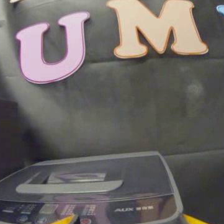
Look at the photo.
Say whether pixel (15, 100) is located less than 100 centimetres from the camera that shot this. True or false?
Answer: true
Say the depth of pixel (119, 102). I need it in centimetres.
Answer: It's 65.1 centimetres away.
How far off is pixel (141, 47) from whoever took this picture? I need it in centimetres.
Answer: 63.9 centimetres, roughly.
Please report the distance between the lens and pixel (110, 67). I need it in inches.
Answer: 26.0 inches from the camera.
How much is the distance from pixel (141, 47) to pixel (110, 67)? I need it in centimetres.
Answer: I get 13.2 centimetres.
